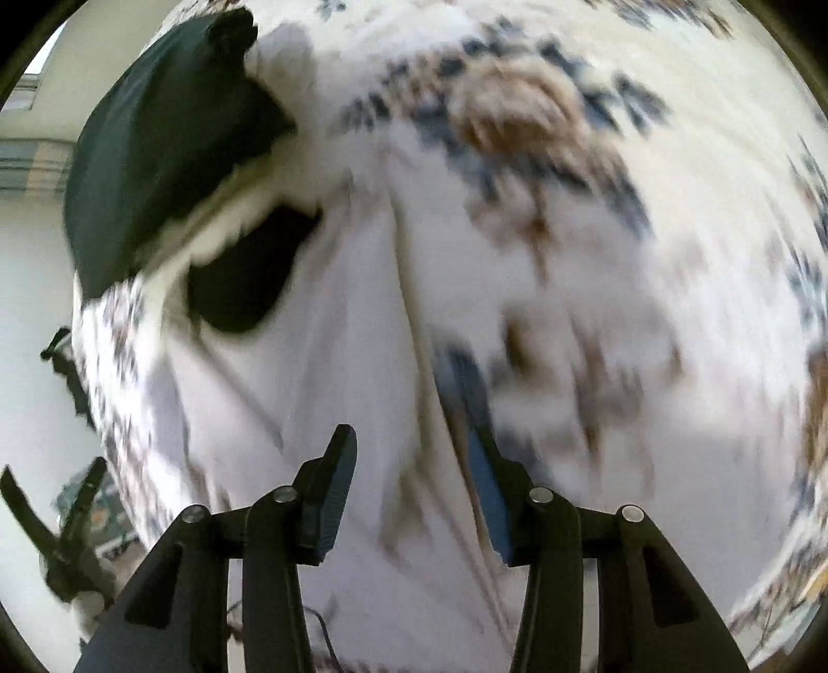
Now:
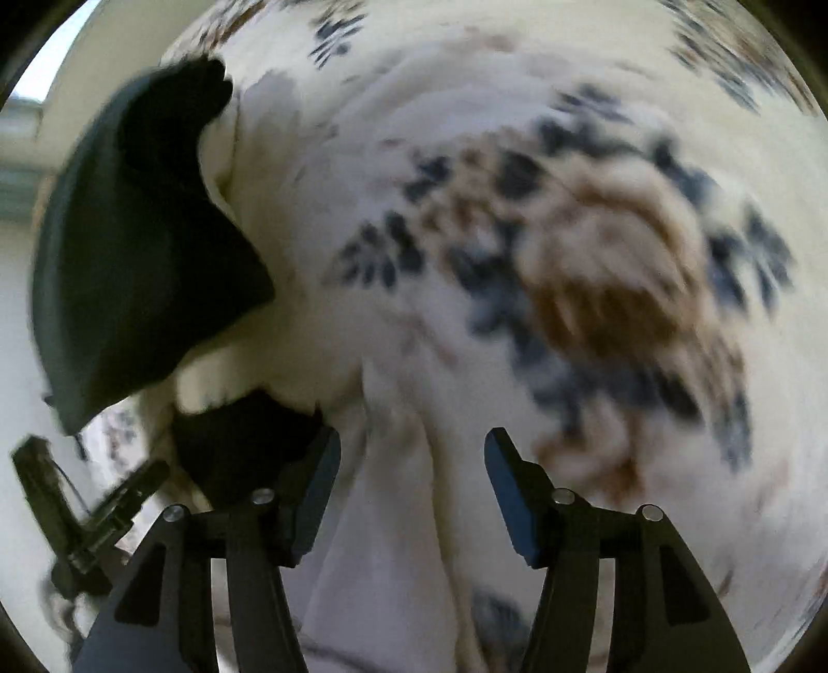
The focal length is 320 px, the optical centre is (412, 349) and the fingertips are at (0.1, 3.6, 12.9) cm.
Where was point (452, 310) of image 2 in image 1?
[409, 138]
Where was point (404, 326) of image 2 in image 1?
[379, 149]
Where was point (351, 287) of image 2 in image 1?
[345, 133]
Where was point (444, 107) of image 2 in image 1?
[408, 37]
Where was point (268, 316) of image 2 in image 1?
[288, 158]
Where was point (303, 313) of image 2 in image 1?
[313, 153]
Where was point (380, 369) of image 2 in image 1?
[363, 174]
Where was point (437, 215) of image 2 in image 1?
[401, 92]
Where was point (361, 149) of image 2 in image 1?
[354, 63]
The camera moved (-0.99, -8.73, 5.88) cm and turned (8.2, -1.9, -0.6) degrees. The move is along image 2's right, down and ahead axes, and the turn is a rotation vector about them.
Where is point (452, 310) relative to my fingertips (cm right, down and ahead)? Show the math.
Match in image 1: (409, 138)
Lens distortion: too large to triangulate
Estimated depth: about 11.5 cm
Right of the camera = (x - centre x) * depth / focal length = (452 - 412) * 11.5 / 320 = 1.4 cm
Down from the camera = (y - centre y) * depth / focal length = (310 - 349) * 11.5 / 320 = -1.4 cm
Offset = (right, down, depth) - fingertips = (1.4, -1.4, 11.5) - (0.1, 3.6, 12.9) = (1.3, -5.0, -1.4) cm
Is that point where the fingertips would close? no
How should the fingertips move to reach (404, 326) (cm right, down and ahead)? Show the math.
Match in image 1: (379, 149)
Lens distortion: too large to triangulate
Estimated depth: about 12.1 cm
Right of the camera = (x - centre x) * depth / focal length = (404 - 412) * 12.1 / 320 = -0.3 cm
Down from the camera = (y - centre y) * depth / focal length = (326 - 349) * 12.1 / 320 = -0.9 cm
Offset = (right, down, depth) - fingertips = (-0.3, -0.9, 12.1) - (0.1, 3.6, 12.9) = (-0.4, -4.5, -0.8) cm
Is that point where the fingertips would close? no
